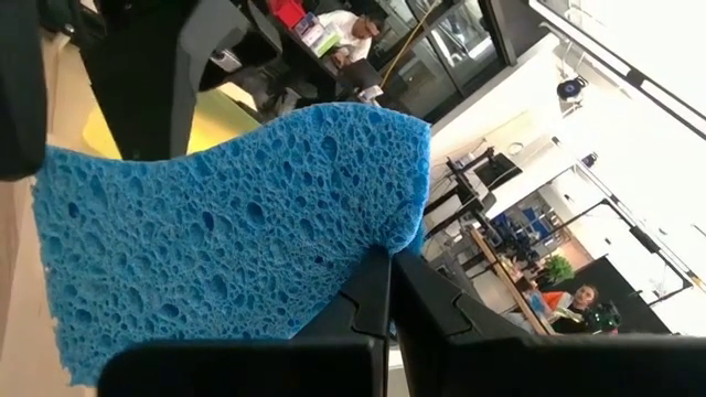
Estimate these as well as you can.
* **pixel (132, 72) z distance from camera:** 5 in
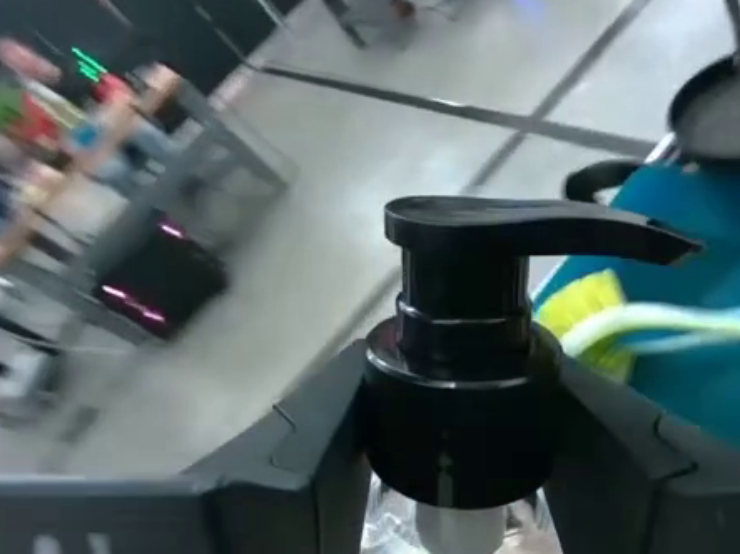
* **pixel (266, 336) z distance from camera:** 91 in
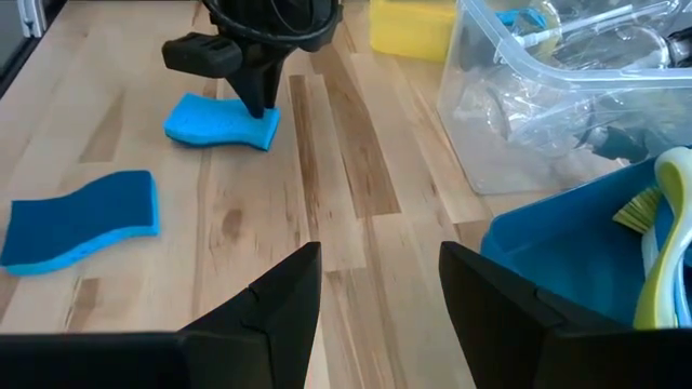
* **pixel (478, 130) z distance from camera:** 16 in
